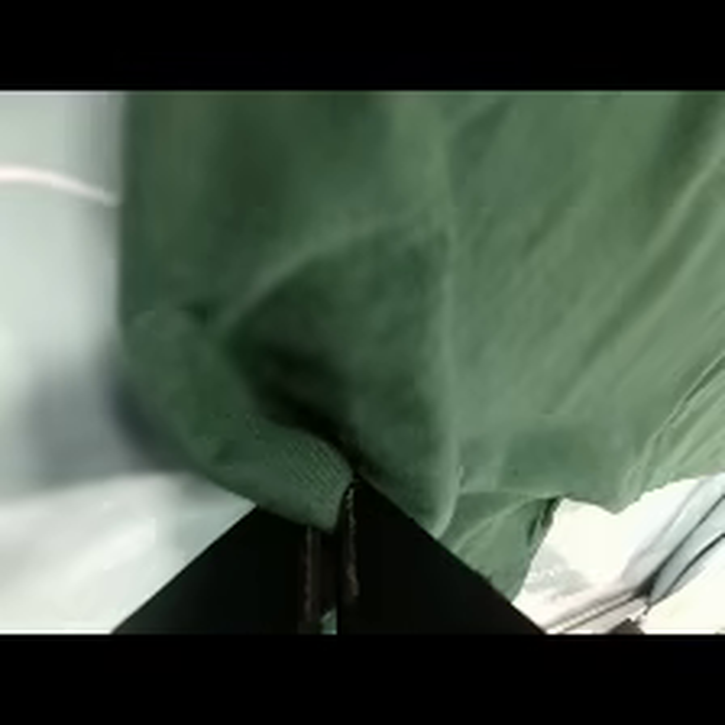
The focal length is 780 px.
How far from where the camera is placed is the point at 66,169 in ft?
0.304
